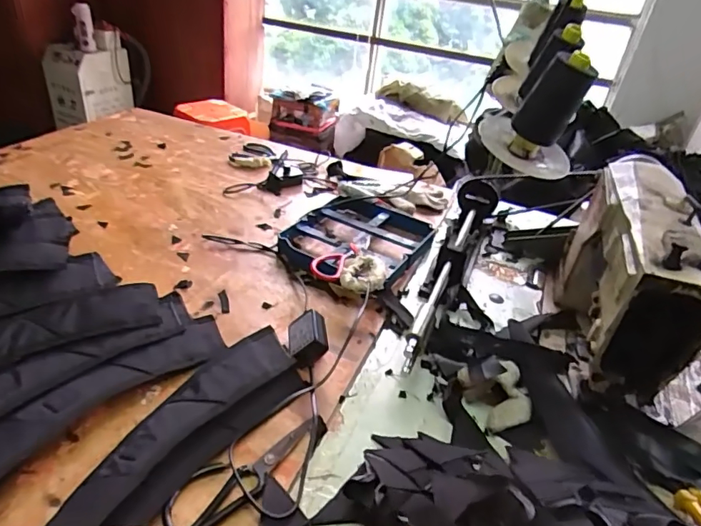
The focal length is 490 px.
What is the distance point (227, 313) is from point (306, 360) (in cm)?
16.1

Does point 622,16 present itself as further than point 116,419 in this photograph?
Yes

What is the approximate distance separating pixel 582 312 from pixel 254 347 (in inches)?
20.70

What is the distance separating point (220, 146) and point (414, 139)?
107.1 cm

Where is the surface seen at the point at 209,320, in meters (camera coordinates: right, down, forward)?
(-0.200, 0.082, 0.690)

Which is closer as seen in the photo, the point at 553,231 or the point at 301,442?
the point at 301,442

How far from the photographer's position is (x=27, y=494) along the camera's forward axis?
0.47m

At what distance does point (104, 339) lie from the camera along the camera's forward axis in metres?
0.59

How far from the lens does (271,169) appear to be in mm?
1135

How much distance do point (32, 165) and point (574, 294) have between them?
1.13m

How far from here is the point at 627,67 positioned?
207.2cm

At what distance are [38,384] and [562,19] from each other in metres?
0.79

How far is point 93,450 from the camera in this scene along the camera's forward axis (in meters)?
0.51

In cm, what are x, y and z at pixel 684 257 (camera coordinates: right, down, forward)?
(33.3, -0.5, 50.9)

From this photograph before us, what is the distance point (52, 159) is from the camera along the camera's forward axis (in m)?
1.08

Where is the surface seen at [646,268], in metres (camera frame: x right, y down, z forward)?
(0.298, 0.005, 0.514)

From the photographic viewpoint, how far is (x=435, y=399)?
63.3 centimetres

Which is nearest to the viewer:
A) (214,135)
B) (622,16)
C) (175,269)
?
(175,269)

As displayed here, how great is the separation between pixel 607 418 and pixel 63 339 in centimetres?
67.9

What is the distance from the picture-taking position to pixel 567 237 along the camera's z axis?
898 millimetres

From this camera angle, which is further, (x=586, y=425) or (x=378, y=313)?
(x=378, y=313)

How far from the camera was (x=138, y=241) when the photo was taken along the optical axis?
2.796 feet

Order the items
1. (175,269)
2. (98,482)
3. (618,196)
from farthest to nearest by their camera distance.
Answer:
(175,269), (618,196), (98,482)
